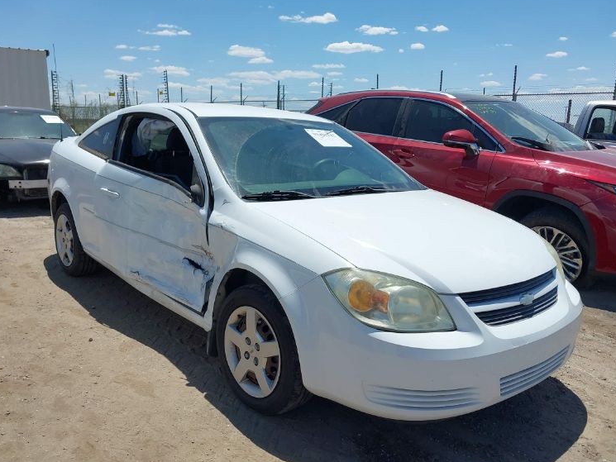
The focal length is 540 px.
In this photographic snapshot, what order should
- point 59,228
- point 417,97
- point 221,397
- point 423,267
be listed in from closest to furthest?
point 423,267
point 221,397
point 59,228
point 417,97

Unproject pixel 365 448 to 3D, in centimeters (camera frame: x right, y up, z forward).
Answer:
(28, -105, 260)

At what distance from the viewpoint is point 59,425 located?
273cm

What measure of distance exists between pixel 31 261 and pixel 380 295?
14.7 ft

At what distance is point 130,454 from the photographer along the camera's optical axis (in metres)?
2.51

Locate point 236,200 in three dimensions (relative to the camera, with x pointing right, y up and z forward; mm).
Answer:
(-392, 167, 2962)

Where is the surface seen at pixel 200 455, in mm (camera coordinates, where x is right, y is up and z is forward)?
(-498, -1043, 2509)

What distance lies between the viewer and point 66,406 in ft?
9.53

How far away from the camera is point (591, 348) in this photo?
12.5 feet

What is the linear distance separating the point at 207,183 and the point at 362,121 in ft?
12.0

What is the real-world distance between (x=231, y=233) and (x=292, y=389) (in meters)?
0.86

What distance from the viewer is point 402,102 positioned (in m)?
6.12

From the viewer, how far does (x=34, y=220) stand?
24.4 feet

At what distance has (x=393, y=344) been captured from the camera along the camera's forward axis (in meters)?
2.23

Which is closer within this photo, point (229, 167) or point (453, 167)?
point (229, 167)

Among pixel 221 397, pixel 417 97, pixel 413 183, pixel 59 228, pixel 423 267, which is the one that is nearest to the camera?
pixel 423 267

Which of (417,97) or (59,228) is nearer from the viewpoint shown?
(59,228)

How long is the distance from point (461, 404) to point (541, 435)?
2.56ft

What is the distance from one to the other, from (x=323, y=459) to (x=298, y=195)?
1402mm

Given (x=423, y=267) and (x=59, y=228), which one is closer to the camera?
(x=423, y=267)

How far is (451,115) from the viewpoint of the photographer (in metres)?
5.66

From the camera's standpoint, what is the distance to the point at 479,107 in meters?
5.68

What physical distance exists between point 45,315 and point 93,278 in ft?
2.71
